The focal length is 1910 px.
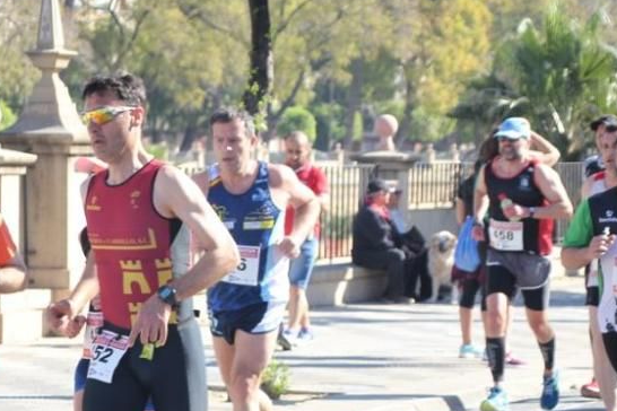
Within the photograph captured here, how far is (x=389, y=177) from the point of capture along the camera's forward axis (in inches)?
937

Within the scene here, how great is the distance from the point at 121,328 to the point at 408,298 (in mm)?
15239

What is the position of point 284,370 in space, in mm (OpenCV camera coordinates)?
(-170, 1161, 13393)

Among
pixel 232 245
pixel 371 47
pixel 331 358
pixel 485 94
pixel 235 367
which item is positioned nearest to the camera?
pixel 232 245

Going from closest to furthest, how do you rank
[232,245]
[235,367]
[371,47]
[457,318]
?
[232,245] < [235,367] < [457,318] < [371,47]

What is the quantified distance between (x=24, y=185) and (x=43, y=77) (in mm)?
1190

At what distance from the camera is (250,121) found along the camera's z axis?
30.0 ft

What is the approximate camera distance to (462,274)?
15.6 m

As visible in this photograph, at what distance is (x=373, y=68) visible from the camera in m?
78.8

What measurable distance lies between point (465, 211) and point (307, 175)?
131 cm

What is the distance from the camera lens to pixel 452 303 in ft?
71.7

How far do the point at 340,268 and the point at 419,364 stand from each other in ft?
19.3

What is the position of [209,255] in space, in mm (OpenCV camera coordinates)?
(-346, 176, 6684)

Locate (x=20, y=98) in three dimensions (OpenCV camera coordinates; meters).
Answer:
(-10.10, -3.76, 66.94)

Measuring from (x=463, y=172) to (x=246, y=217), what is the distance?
656 inches

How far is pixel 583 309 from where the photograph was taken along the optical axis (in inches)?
860

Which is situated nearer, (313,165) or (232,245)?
(232,245)

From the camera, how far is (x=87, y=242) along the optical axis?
8068 mm

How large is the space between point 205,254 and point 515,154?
6375 mm

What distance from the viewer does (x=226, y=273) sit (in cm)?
675

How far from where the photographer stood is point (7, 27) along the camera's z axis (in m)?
51.5

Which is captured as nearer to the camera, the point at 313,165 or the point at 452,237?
the point at 313,165

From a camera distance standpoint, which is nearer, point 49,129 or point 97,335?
point 97,335
